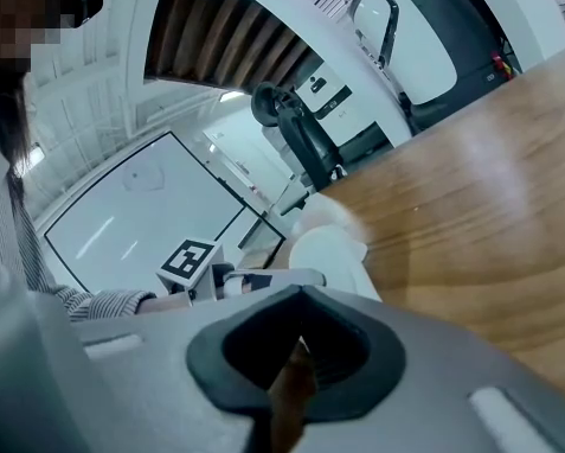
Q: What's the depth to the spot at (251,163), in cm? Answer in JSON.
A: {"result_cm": 358.0}
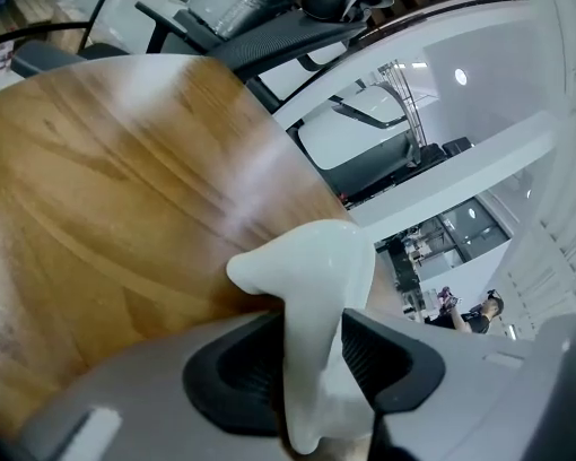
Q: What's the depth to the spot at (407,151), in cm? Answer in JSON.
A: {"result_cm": 104.5}
